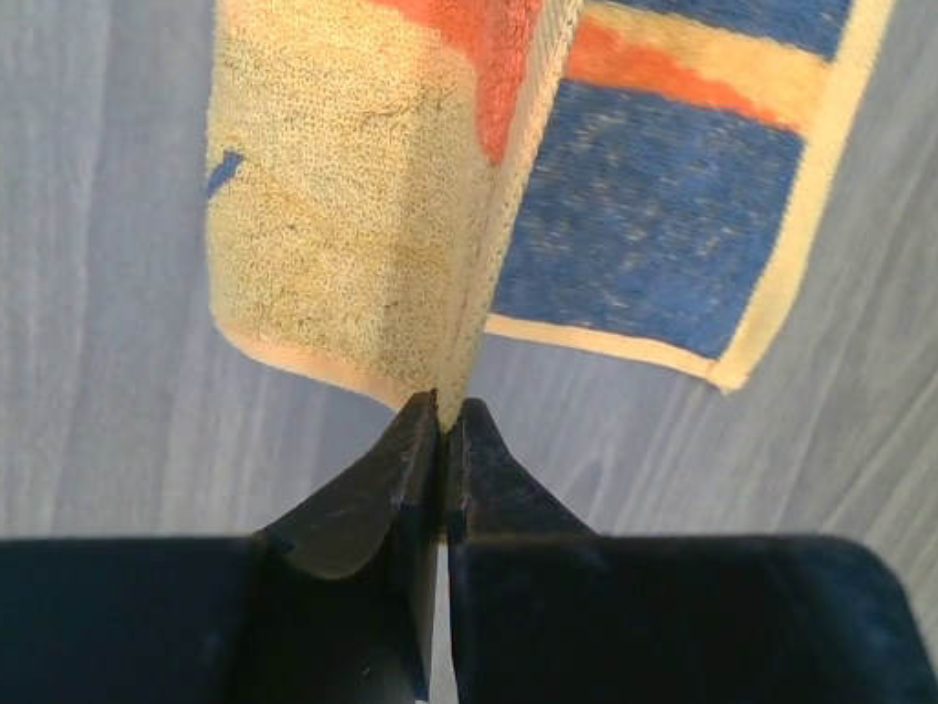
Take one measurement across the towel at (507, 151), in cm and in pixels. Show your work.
True size ~ 15.3 cm
Edge pixels: (209, 151), (838, 151)
Size in pixels = 838 - 209 = 629 px
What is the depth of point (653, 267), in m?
0.186
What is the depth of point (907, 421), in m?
0.209
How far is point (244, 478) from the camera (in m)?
0.210
